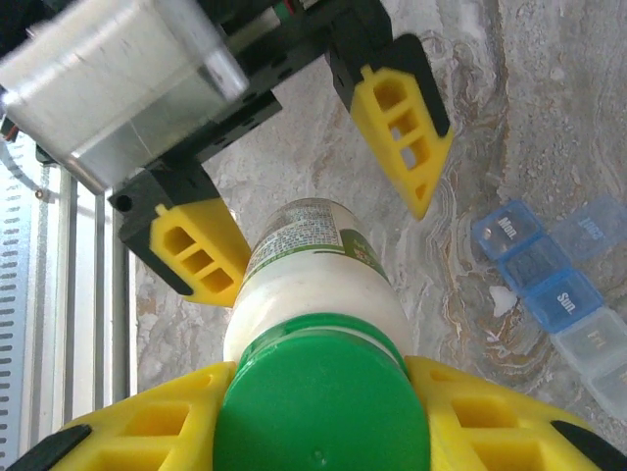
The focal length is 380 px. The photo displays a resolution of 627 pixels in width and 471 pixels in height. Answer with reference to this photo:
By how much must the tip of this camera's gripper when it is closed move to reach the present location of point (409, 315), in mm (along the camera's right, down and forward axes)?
(68, 23, 188)

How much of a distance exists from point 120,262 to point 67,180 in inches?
4.17

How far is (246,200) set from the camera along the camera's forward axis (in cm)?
32.3

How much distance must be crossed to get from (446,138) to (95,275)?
12.59 inches

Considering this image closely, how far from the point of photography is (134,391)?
311mm

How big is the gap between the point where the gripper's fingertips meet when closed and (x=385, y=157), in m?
0.092

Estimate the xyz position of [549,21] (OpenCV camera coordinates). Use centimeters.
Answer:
(18.7, -17.1, 30.2)

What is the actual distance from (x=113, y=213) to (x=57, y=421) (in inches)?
7.14

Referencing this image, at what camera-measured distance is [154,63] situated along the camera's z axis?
0.226ft

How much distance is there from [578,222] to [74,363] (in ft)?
1.322

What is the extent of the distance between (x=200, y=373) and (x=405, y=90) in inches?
4.39

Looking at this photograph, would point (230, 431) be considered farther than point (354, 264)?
No

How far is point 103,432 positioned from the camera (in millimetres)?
62

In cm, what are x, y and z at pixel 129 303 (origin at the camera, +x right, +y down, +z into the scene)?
(-15.9, 5.8, 32.6)

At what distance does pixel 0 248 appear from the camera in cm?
36.4

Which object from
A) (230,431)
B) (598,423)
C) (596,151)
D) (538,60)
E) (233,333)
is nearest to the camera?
(230,431)

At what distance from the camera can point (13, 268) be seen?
0.357m

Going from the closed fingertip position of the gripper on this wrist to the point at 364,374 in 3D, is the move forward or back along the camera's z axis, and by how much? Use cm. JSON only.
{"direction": "back", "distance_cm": 2.8}

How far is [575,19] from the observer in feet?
0.977

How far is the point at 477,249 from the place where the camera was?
0.921ft

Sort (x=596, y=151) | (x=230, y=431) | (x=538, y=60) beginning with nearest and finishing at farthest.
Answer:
(x=230, y=431), (x=596, y=151), (x=538, y=60)

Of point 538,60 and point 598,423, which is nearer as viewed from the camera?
point 598,423

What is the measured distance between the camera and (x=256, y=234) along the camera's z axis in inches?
12.45

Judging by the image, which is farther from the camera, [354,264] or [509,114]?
[509,114]

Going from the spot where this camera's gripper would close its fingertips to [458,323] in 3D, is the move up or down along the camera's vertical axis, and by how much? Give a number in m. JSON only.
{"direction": "down", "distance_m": 0.027}

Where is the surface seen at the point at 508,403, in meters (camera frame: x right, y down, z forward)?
(0.035, 0.030, 0.068)

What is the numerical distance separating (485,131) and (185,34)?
27.9 centimetres
